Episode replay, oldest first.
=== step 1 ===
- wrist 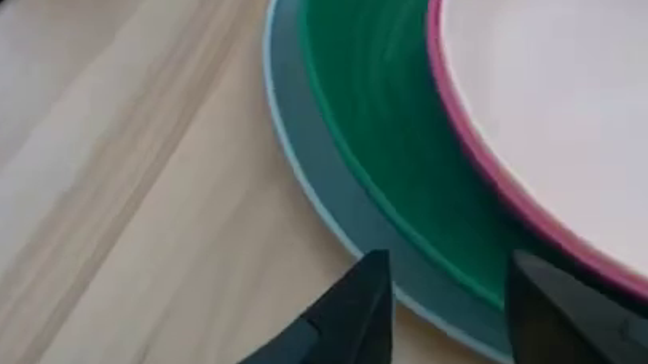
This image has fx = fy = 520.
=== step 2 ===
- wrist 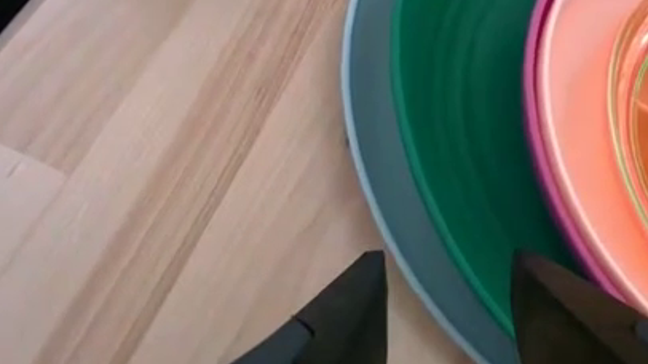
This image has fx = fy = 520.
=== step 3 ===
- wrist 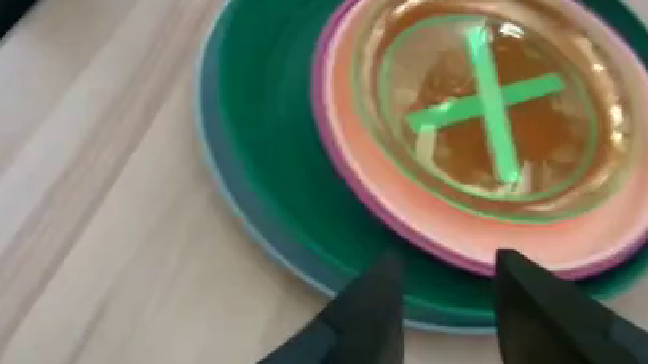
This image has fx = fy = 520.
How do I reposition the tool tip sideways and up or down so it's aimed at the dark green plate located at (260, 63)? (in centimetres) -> For a straight-on approach to the dark green plate located at (260, 63), shift the end effector 7.7 cm to the left and 2.9 cm up.
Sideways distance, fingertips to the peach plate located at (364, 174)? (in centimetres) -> The lateral offset of the peach plate located at (364, 174) from the gripper fingertips is 2.4 cm to the left.
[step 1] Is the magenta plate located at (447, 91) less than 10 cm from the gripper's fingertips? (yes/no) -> Yes
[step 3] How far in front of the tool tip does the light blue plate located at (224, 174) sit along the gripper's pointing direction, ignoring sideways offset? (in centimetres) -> The along-axis distance from the fingertips to the light blue plate located at (224, 174) works out to 12.0 cm.
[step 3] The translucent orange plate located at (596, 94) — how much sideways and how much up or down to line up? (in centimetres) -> Aligning the claw with the translucent orange plate located at (596, 94) in the end effector's frame takes 9.7 cm to the right and 1.1 cm up.
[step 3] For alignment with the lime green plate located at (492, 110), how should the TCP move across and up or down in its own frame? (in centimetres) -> In the plane normal to the approach direction, the tool must move to align with the lime green plate located at (492, 110) by 3.9 cm to the right and 0.5 cm up.
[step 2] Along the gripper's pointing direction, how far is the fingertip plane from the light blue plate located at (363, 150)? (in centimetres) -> Depth-wise, along the approach, the light blue plate located at (363, 150) lies in front of the fingers by 6.1 cm.
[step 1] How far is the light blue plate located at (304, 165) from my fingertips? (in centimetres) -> Distance from the fingertips to the light blue plate located at (304, 165): 7.1 cm.
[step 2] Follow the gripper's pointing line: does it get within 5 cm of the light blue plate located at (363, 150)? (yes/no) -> Yes
